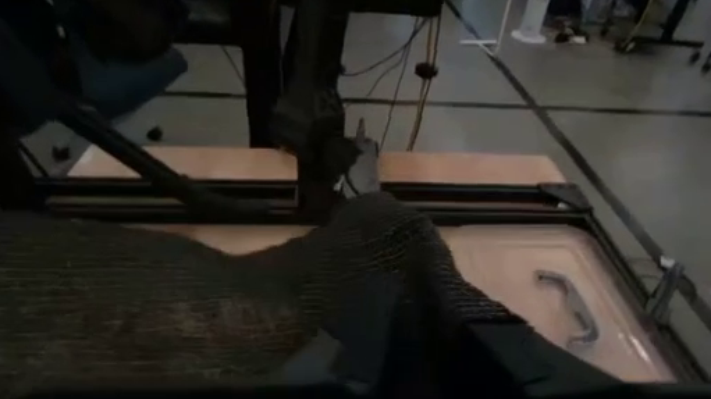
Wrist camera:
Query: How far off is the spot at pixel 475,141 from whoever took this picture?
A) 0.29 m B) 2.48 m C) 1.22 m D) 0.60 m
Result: B
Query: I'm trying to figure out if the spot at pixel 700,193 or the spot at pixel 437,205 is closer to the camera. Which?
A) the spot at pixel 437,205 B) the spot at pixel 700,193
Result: A
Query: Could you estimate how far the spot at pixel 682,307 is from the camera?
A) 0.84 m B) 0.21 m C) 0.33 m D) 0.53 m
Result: D
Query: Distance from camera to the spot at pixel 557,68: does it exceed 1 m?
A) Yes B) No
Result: A
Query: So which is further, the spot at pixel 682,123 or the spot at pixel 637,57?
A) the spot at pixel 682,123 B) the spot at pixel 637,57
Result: B
